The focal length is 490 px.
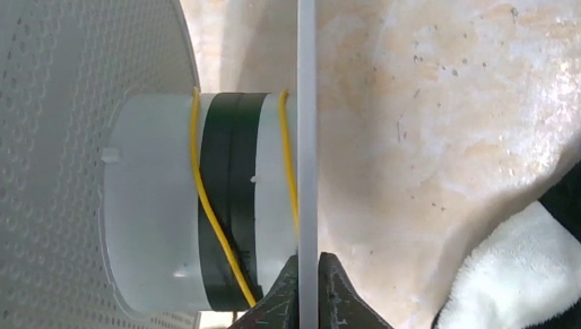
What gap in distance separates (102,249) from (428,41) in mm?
187

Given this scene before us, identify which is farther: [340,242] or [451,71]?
[340,242]

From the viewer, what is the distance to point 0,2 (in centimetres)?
11.6

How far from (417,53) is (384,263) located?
0.125 metres

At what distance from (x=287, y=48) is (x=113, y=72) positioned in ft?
0.423

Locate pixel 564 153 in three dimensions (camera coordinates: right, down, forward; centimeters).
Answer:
(14.4, -0.6, 24.6)

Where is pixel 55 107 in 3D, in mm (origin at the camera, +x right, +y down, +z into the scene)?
(-62, -15, 135)

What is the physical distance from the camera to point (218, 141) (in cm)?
16.5

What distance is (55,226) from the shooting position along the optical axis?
0.132 meters

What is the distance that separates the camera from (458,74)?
0.253m

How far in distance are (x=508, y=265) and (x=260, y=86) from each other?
6.55 inches

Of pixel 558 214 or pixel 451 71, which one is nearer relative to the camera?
pixel 558 214

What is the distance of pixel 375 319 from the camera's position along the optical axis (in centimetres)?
9.0

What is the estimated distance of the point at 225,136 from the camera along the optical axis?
0.166m

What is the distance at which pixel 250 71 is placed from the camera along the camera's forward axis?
288 mm

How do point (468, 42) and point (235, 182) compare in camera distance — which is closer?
point (235, 182)

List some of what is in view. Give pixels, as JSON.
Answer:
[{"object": "clear round plastic spool", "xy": [63, 146]}]

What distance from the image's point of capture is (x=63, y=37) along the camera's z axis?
0.459ft
